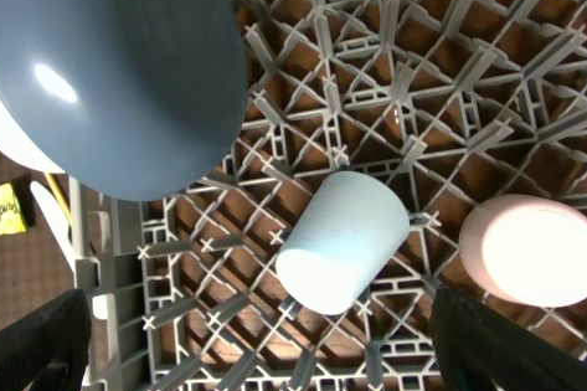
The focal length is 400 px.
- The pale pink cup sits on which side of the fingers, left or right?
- Right
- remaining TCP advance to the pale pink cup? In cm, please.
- About 11.2 cm
